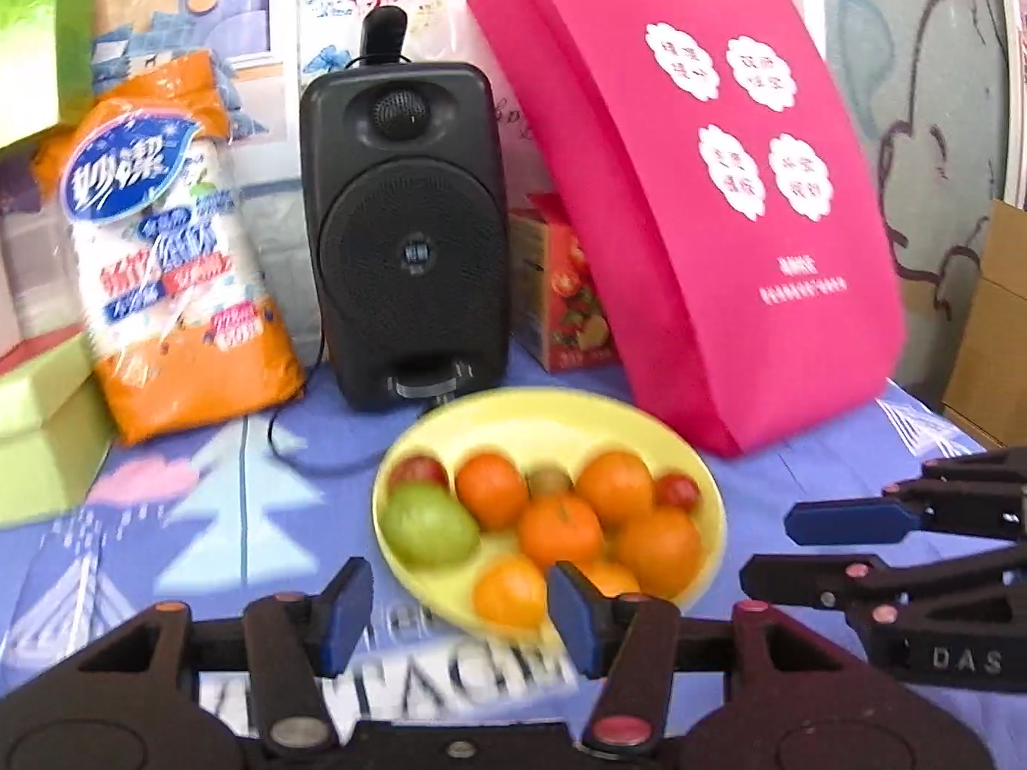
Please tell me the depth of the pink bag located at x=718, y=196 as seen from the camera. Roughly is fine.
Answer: about 30 cm
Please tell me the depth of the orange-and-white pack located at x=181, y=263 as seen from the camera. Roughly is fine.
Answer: about 32 cm
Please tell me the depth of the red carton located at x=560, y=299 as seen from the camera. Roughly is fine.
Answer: about 38 cm
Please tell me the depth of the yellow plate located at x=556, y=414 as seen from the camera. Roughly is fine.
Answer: about 34 cm
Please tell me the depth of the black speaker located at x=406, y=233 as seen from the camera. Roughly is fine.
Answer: about 31 cm
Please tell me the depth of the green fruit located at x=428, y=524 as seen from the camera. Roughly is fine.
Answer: about 25 cm
